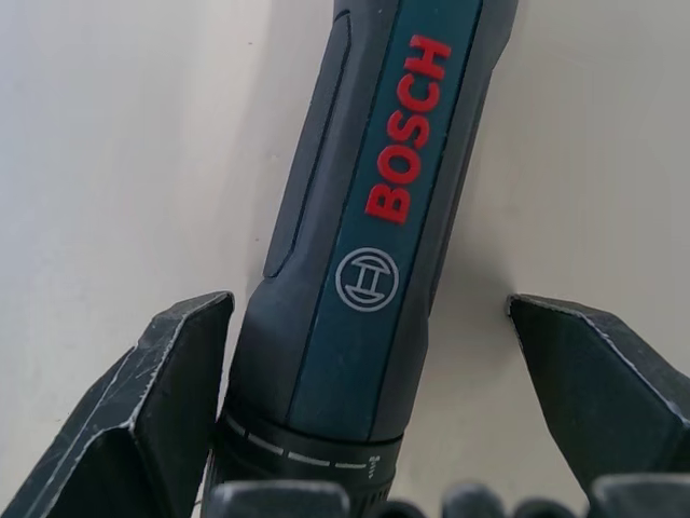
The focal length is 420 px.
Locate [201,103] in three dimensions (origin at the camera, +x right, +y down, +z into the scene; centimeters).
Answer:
(-3.6, -3.9, 10.7)

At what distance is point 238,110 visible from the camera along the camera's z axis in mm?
106

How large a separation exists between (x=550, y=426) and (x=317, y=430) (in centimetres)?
4.8

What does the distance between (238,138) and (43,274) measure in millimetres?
60

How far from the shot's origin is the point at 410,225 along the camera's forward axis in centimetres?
7.7

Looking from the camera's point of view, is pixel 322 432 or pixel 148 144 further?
pixel 148 144

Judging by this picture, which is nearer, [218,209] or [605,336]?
[605,336]

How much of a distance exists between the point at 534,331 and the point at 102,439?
0.260ft

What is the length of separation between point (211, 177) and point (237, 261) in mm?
22

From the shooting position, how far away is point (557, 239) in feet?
0.33

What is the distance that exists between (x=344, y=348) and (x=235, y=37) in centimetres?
8.1

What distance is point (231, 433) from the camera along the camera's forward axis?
8.2cm

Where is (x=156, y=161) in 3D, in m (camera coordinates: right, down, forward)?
(-0.047, -0.024, 0.107)

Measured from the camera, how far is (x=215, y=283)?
105mm

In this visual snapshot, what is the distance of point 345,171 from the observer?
0.250 ft

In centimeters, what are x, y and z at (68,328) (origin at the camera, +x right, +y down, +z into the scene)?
(-6.9, 1.8, 10.6)

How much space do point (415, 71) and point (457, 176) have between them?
0.02 metres

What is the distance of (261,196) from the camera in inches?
4.13

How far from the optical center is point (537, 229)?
101mm

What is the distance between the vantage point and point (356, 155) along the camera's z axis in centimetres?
7.6

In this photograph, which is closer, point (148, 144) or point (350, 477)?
point (350, 477)
